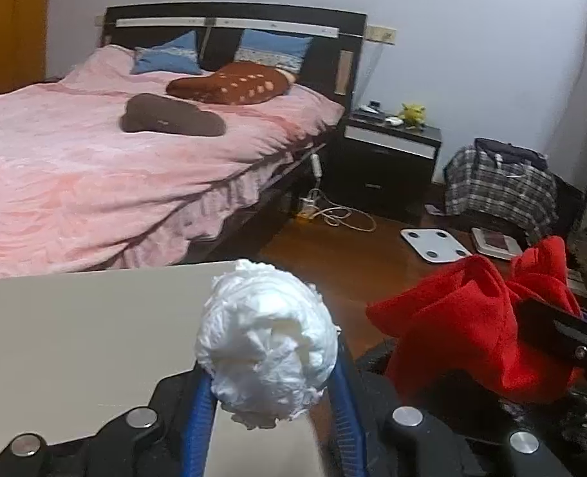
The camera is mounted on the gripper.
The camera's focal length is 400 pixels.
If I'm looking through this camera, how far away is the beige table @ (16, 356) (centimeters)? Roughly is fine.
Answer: Approximately 34 cm.
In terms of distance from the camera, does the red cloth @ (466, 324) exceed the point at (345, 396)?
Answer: Yes.
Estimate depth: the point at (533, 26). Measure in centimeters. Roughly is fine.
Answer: Approximately 164 cm.
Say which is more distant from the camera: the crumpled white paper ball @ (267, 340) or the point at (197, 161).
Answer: The point at (197, 161).
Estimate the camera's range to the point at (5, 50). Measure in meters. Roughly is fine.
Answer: Approximately 2.36 m.
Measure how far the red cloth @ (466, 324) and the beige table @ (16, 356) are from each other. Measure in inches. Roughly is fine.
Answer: Approximately 17 in.
